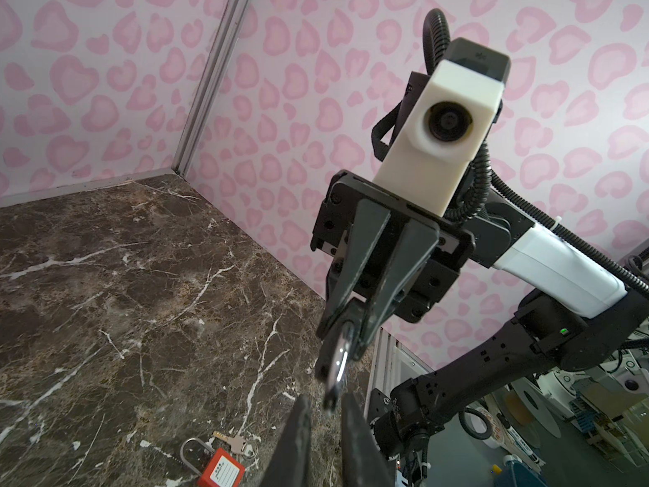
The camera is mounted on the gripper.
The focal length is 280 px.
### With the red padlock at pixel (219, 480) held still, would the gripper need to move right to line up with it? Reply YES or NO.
NO

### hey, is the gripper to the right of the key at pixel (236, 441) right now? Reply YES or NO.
YES

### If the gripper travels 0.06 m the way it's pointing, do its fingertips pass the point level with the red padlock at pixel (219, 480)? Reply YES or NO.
NO

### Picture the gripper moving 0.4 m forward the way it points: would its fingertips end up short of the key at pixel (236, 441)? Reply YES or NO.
NO

